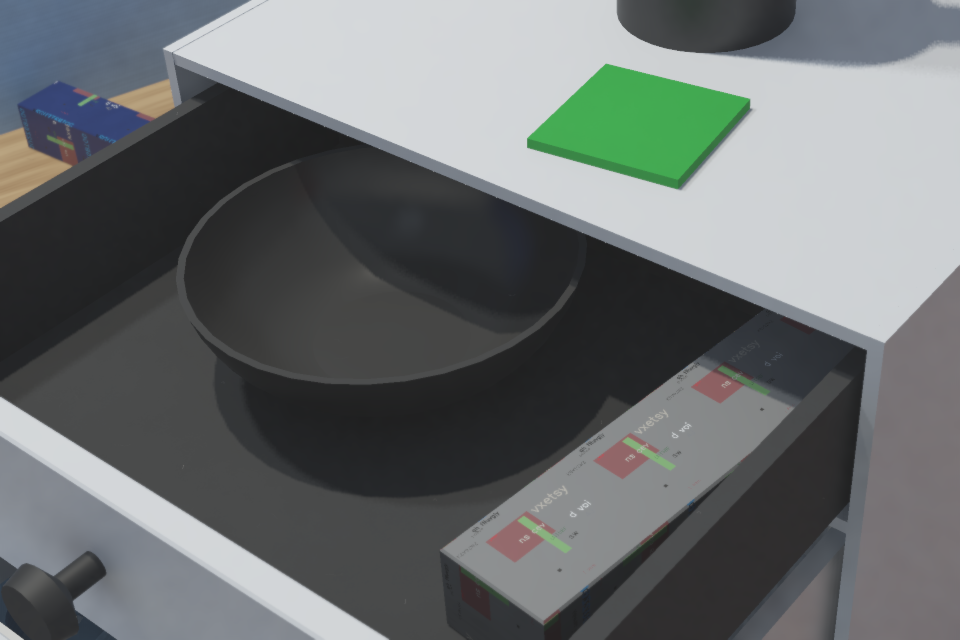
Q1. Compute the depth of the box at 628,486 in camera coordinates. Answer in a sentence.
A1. The box at 628,486 sits about 53.9 cm away.

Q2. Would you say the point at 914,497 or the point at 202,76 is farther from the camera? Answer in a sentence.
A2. The point at 202,76 is further.

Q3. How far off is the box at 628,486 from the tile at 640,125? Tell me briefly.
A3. 15.4 cm or so.

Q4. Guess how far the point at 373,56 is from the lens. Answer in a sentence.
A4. The depth is 68.6 cm.

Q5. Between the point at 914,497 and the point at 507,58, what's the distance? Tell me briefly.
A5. Straight line: 24.0 cm.

